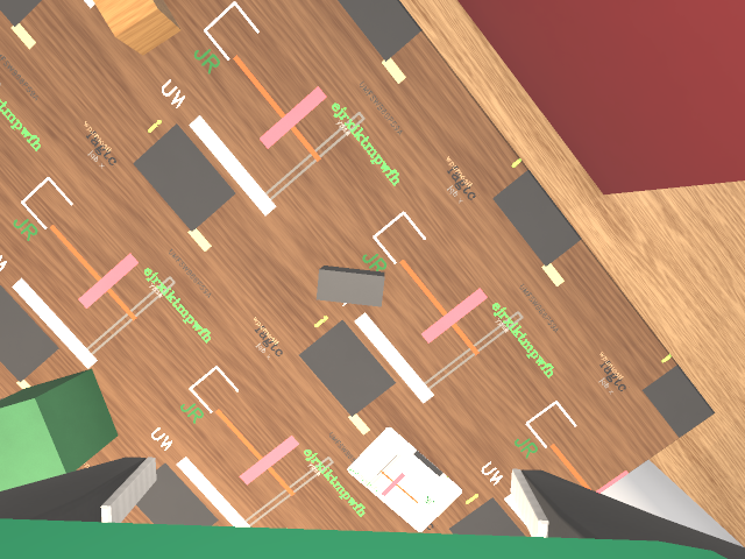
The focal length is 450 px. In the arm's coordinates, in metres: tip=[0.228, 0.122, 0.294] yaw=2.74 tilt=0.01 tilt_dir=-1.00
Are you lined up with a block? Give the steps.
Block: pixel (350, 285)
Where the gripper would land: (367, 301)
Error right in the picture ~ -0.013 m
Error up in the picture ~ 0.012 m
Picture right, in the arm's axes = (cos(yaw), sin(yaw)) = (cos(2.74), sin(2.74)) = (-0.920, 0.391)
Picture up, in the arm's axes = (-sin(yaw), cos(yaw)) = (-0.391, -0.920)
Move = error right * picture right + error up * picture up = -0.013 * (-0.920, 0.391) + 0.012 * (-0.391, -0.920) = (0.007, -0.016) m
Goal = tip + move = (0.228, 0.122) + (0.007, -0.016) = (0.235, 0.106) m
Length of the move = sqrt(0.007**2 + (-0.016)**2) = 0.017 m
Lined up (within 0.02 m)? 0.017 < 0.02, so yes
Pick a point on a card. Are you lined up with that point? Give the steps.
Card: pixel (404, 479)
Where the gripper would land: (367, 301)
Error right in the picture ~ 0.033 m
Error up in the picture ~ -0.158 m
Picture right, in the arm's axes = (cos(yaw), sin(yaw)) = (cos(2.74), sin(2.74)) = (-0.920, 0.391)
Picture up, in the arm's axes = (-sin(yaw), cos(yaw)) = (-0.391, -0.920)
Move = error right * picture right + error up * picture up = 0.033 * (-0.920, 0.391) + (-0.158) * (-0.391, -0.920) = (0.031, 0.158) m
Goal = tip + move = (0.228, 0.122) + (0.031, 0.158) = (0.259, 0.280) m
Length of the move = sqrt(0.031**2 + 0.158**2) = 0.161 m
Lined up (within 0.02 m)? 0.161 >= 0.02, so no
